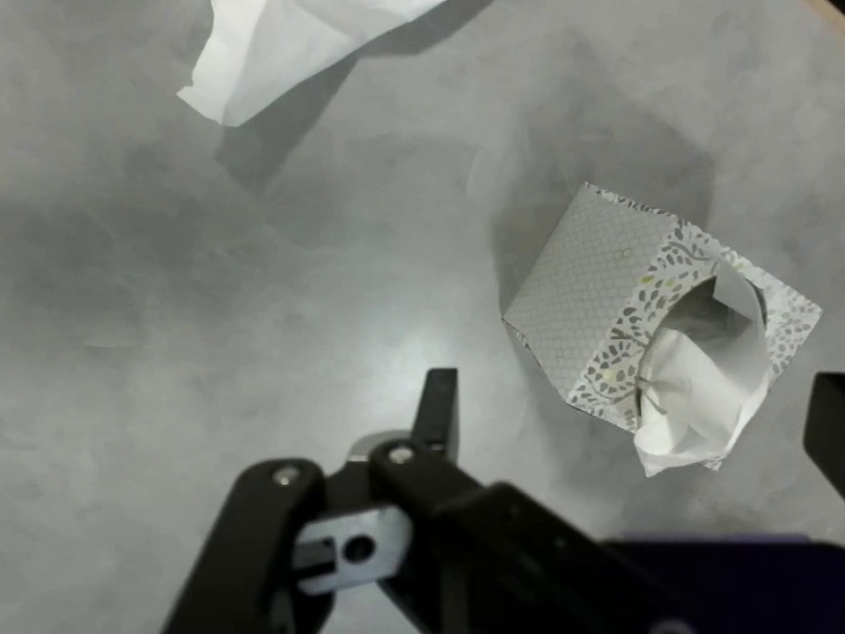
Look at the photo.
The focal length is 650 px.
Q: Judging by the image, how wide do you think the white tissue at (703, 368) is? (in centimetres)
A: Approximately 6.6 centimetres.
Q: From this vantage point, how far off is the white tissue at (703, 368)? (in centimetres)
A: Roughly 30.3 centimetres from the viewpoint.
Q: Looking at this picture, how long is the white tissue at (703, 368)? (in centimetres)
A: Looks like 10.9 centimetres.
